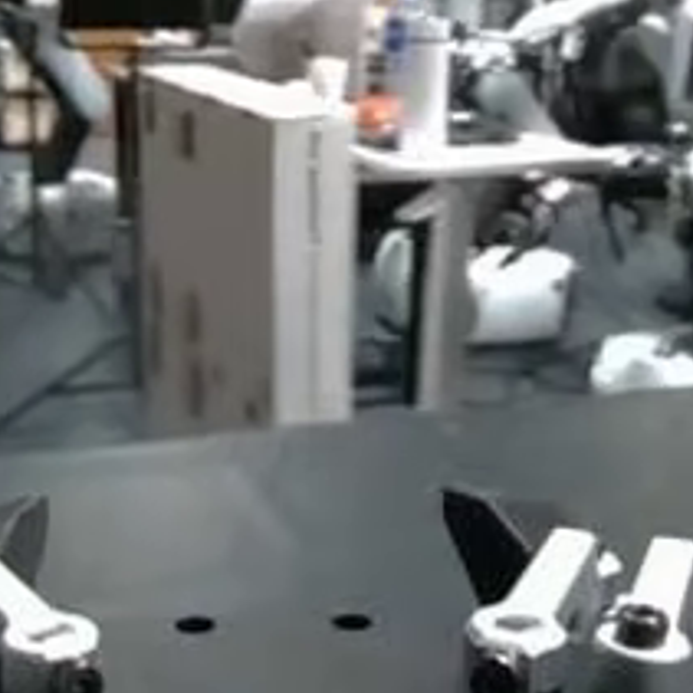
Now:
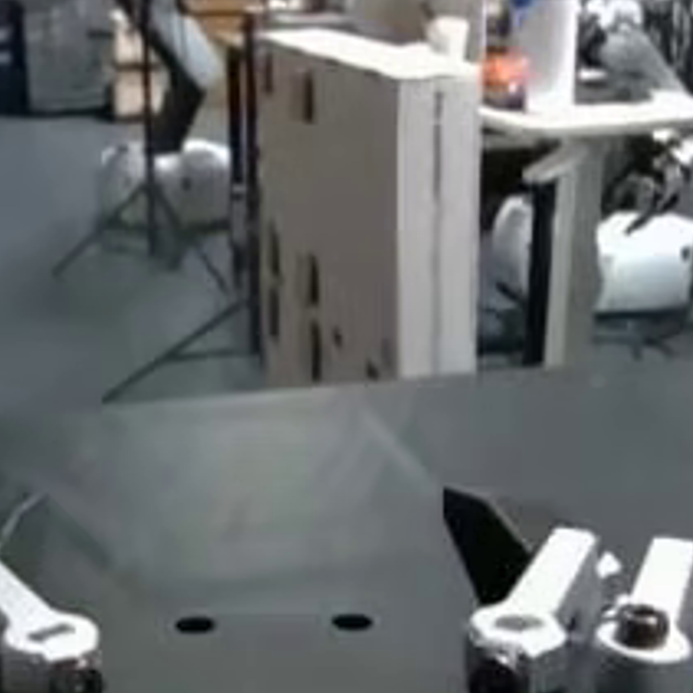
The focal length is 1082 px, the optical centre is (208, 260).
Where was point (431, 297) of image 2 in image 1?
[307, 335]
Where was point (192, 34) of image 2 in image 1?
[77, 65]
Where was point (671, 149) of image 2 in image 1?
[540, 188]
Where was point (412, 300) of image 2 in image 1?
[288, 338]
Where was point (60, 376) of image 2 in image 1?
out of view
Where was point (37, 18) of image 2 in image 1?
out of view
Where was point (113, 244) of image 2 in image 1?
out of view
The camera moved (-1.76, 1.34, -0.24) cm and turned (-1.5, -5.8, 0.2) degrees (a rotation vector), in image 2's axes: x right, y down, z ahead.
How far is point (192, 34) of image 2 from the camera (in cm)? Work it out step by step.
Same point in image 1: (77, 65)
Lens distortion: small
Without the rotation = (77, 65) rotated by (1.5, 5.8, -0.2) degrees = (186, 37)
Disparity in x = 186 − 192 = -6 px, too small to triangulate
Estimated depth ≈ 365.3 cm
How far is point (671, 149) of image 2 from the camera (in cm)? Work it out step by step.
Same point in image 1: (540, 188)
Lens distortion: small
Without the rotation = (540, 188) rotated by (1.5, 5.8, -0.2) degrees = (665, 155)
Disparity in x = 665 − 671 = -6 px, too small to triangulate
Estimated depth ≈ 223.1 cm
